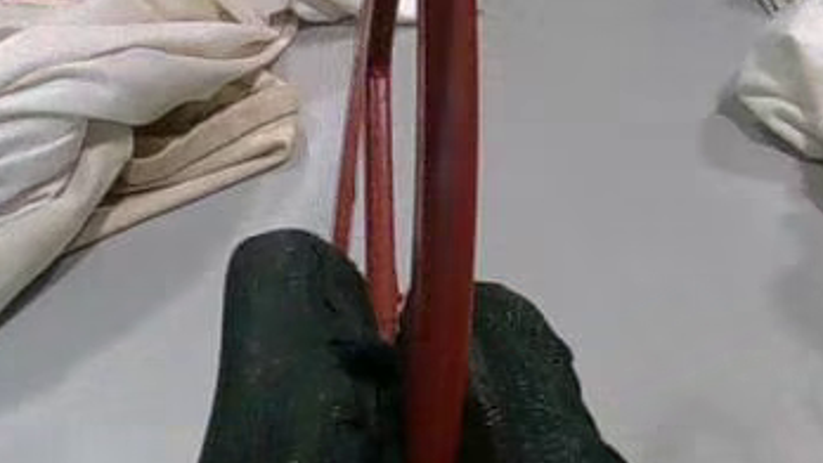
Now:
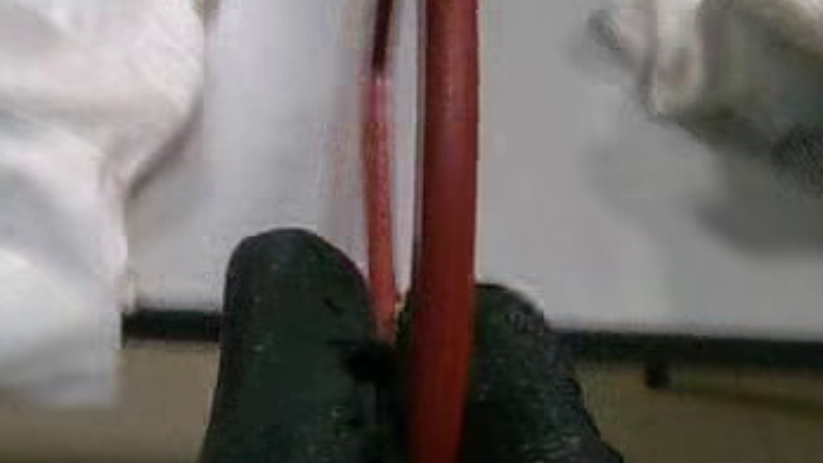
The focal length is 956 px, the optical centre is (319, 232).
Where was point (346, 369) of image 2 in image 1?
on the gripper
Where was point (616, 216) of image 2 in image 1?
out of view
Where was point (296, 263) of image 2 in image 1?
on the gripper
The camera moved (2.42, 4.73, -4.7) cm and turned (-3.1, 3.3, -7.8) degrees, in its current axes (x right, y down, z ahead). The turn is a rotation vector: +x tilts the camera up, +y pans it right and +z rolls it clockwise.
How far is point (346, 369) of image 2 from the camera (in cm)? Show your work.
Match in image 1: it moves with the camera, so can't triangulate
Depth by eye ≈ 6.9 cm
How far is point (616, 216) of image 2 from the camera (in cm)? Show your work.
Match in image 1: out of view, so can't triangulate
Depth by eye ≈ 31.6 cm
